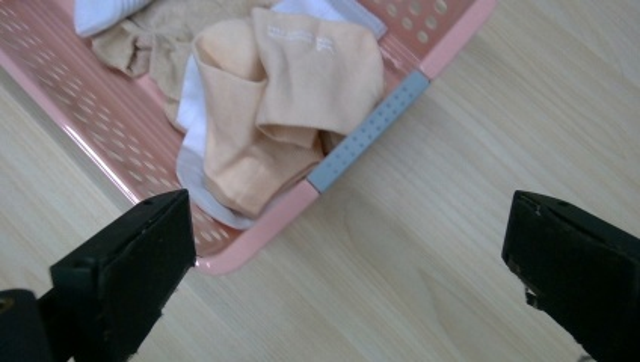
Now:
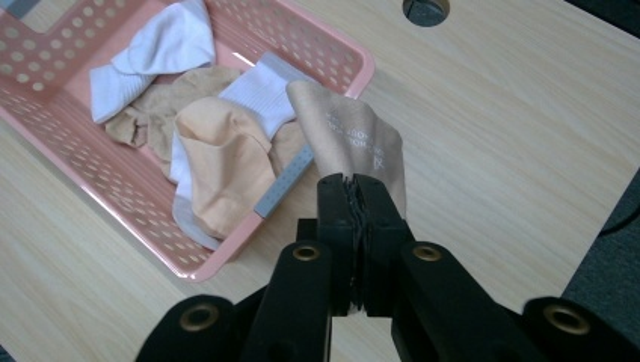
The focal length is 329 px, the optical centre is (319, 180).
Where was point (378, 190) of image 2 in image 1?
on the gripper
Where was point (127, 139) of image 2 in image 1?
[121, 64]
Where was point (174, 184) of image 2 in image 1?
[180, 133]
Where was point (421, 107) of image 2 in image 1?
[508, 77]
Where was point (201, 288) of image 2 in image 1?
[204, 272]
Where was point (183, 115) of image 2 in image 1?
[206, 37]
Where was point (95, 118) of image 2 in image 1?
[79, 28]
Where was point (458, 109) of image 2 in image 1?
[552, 85]
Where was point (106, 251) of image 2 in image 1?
[80, 208]
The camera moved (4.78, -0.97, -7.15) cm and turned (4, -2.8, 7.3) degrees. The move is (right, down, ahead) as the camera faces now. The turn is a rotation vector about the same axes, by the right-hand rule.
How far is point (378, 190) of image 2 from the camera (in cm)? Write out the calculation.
Same point in image 1: it moves with the camera, so can't triangulate
Depth ≈ 9.6 cm
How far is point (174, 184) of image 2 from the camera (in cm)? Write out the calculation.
Same point in image 1: (180, 133)
Lens distortion: small
Without the rotation = (180, 133) rotated by (-4, 2.8, -7.3) degrees = (196, 173)
Disparity in x = 196 − 174 = 22 px
Pixels from centre = 196 − 319 = -123 px
Depth = (focal length × move right − pixels from centre × move ahead) / disparity = (329 × 4.78 − (-123) × (-7.15)) / 22 = (1572.62 − 879.45) / 22 = 693.17 / 22 = 31.5 cm
